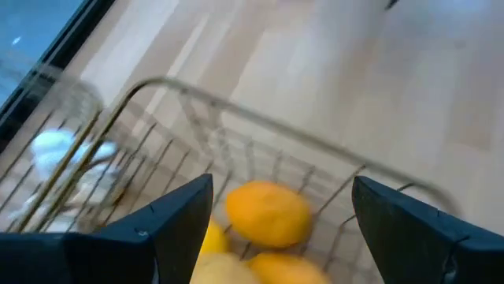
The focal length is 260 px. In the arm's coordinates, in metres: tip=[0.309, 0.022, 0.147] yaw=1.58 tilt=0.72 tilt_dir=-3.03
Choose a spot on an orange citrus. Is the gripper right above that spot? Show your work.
Orange citrus: pixel (268, 213)
Spot straight below the gripper: (278, 215)
Offset right in the image ≈ -0.009 m
Offset up in the image ≈ 0.002 m
Image right, in the arm's axes = (cos(yaw), sin(yaw)) = (cos(1.58), sin(1.58)) = (-0.009, 1.000)
Image up, in the arm's axes = (-sin(yaw), cos(yaw)) = (-1.000, -0.009)
Move = offset right · image right + offset up · image up = -0.009 · (-0.009, 1.000) + 0.002 · (-1.000, -0.009) = (-0.002, -0.009) m
Target = tip + move = (0.309, 0.022) + (-0.002, -0.009) = (0.307, 0.013) m
Distance to move = √((-0.002)² + (-0.009)²) = 0.009 m
Lined up (within 0.02 m)? 0.009 < 0.02, so yes
